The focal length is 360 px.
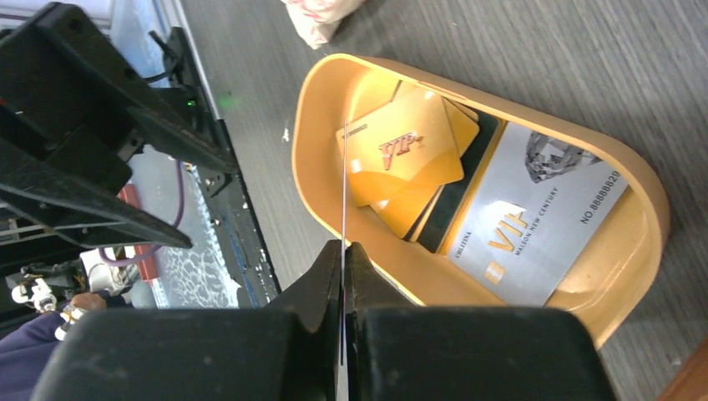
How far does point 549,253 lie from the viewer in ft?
0.543

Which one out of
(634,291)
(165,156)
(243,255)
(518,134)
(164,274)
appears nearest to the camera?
(634,291)

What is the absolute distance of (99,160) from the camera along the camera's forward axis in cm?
22.9

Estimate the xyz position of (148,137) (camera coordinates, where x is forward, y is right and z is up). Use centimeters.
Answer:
(24.5, -13.7, 4.6)

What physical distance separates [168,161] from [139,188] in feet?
0.726

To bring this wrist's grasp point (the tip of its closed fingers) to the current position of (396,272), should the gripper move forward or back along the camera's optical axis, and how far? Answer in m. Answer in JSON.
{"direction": "forward", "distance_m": 0.048}

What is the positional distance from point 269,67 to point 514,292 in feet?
0.851

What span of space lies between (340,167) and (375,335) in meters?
0.224

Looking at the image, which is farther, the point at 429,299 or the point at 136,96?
the point at 136,96

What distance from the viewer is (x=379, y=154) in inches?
8.76

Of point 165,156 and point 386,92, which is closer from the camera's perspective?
point 386,92

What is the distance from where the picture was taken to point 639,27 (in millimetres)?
133

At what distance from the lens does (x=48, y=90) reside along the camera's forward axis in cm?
19.5

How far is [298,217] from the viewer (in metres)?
0.327

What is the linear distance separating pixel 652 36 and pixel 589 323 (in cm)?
11.4

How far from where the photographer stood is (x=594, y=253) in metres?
0.152

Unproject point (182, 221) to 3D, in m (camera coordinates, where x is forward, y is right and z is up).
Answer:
(0.554, -0.258, -0.026)

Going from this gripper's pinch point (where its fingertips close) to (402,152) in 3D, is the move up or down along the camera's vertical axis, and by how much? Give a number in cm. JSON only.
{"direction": "up", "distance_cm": 4.8}

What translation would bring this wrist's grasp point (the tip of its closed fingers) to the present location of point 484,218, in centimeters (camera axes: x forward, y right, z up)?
(3.6, 7.2, 1.1)

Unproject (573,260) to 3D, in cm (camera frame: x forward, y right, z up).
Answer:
(15.9, 9.9, -2.4)

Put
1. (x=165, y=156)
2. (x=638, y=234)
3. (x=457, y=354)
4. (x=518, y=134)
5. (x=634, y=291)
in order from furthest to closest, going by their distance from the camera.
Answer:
(x=165, y=156) > (x=518, y=134) > (x=638, y=234) > (x=634, y=291) > (x=457, y=354)

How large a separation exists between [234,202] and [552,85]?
13.54 inches

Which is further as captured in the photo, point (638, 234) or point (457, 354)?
point (638, 234)

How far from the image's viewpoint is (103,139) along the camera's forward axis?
23.2cm

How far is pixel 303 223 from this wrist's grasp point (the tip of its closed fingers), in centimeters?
17.7

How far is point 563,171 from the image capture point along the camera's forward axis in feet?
0.506

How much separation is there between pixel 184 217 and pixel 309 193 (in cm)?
38.0
